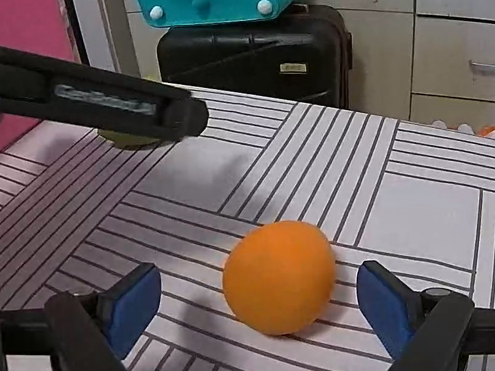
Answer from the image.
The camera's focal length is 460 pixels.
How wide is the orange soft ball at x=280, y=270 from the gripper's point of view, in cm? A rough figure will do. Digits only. 4
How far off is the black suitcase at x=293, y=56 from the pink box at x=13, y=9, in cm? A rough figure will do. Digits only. 58
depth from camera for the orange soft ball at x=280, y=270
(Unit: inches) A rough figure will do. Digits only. 6
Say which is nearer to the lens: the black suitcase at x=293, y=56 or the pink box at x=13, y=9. pink box
